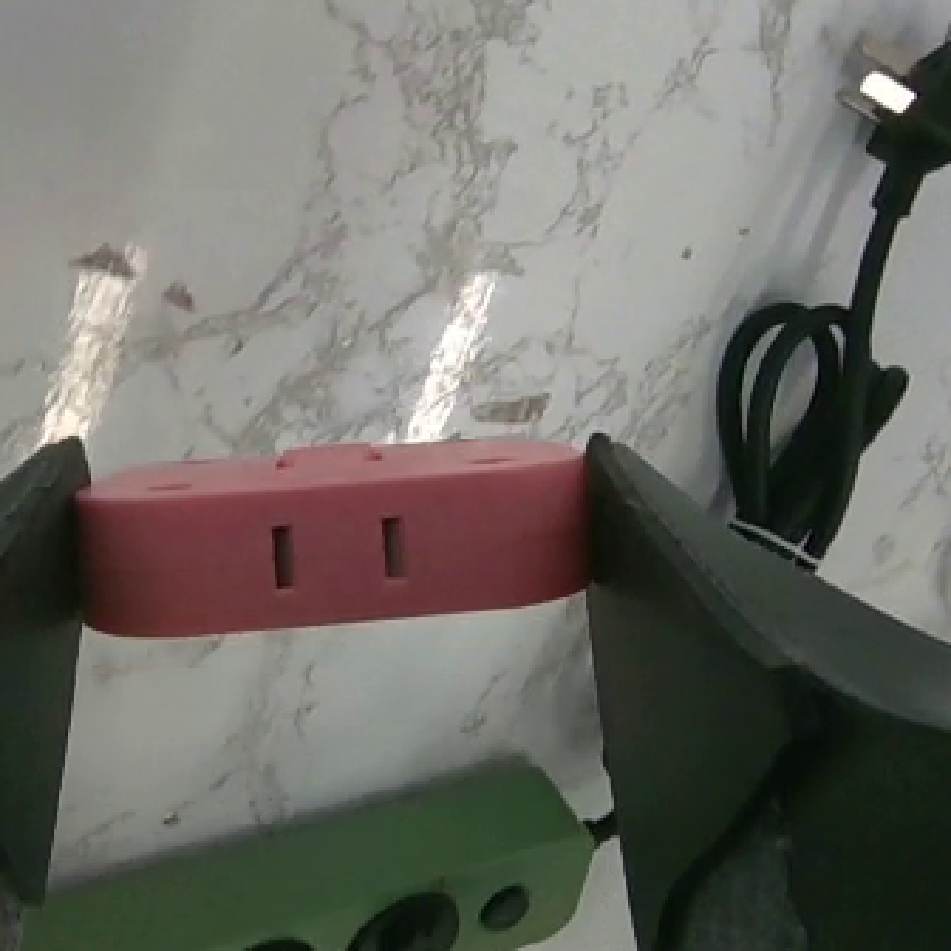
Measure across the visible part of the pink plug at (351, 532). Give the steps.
Real size: about 5.9 cm
Edges: (83, 557), (585, 512)
Size in the image = sqrt((585 - 83)^2 + (557 - 512)^2) = 504 px
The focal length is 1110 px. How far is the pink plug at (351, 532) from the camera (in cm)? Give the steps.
Depth = focal length * real size / size in the image = 1110 * 5.9 / 504 = 13.0 cm
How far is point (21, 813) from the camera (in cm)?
10.5
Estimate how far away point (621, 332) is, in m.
0.327
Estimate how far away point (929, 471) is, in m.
0.416
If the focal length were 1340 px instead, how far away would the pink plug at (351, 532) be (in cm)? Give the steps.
Depth = focal length * real size / size in the image = 1340 * 5.9 / 504 = 15.7 cm
